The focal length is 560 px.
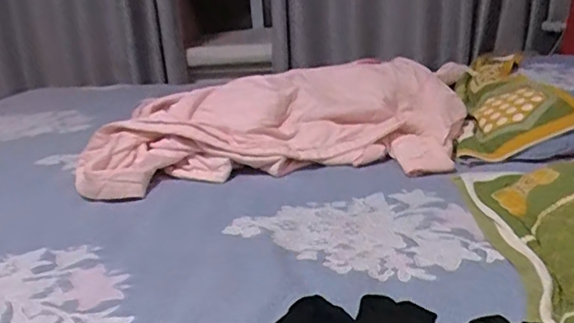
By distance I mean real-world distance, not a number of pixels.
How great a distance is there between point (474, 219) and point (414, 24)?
5.086ft

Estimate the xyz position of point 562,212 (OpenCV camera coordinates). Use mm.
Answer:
(393, 73, 802)

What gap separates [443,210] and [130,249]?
1.758 ft

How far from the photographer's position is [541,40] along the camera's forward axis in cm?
219.7

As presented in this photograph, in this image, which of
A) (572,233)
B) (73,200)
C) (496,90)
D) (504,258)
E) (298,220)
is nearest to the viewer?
(572,233)

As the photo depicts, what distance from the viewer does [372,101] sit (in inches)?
51.54

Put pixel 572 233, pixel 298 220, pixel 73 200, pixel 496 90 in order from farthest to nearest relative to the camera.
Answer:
1. pixel 496 90
2. pixel 73 200
3. pixel 298 220
4. pixel 572 233

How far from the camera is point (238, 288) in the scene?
799mm

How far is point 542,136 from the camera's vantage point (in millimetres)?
1120

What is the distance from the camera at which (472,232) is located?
90.1cm

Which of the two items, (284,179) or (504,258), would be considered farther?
(284,179)

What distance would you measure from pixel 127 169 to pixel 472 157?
70.1 cm

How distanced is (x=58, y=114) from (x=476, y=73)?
1118mm

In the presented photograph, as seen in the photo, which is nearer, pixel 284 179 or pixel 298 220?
pixel 298 220

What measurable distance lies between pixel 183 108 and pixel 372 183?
0.49m

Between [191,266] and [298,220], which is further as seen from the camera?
[298,220]

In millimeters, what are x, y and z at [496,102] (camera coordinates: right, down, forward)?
(461, -130, 1241)

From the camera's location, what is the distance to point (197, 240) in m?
0.94

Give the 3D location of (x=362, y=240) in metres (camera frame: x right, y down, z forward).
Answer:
(0.124, 0.129, 0.922)

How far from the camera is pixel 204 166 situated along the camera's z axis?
3.888ft

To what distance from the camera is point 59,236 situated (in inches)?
40.14

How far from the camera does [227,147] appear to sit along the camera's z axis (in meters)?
1.18

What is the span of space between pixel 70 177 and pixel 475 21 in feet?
5.36
